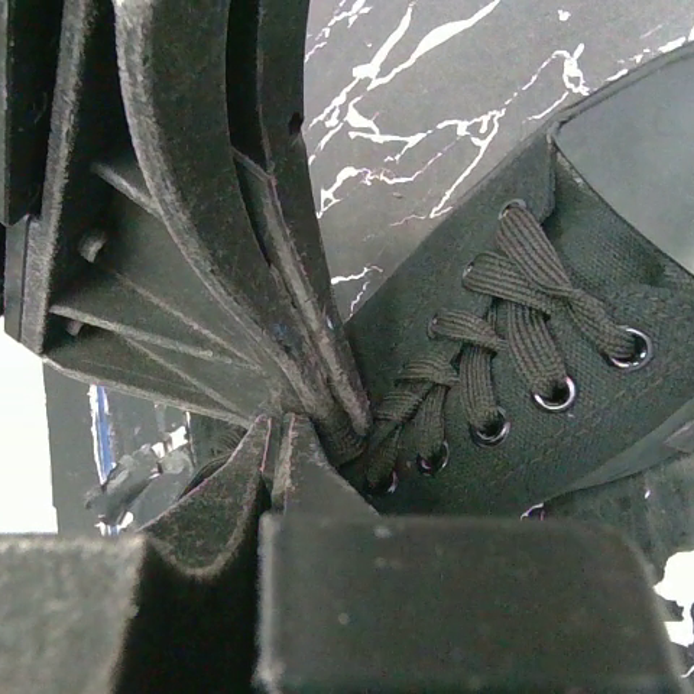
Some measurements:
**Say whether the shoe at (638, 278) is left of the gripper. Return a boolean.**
False

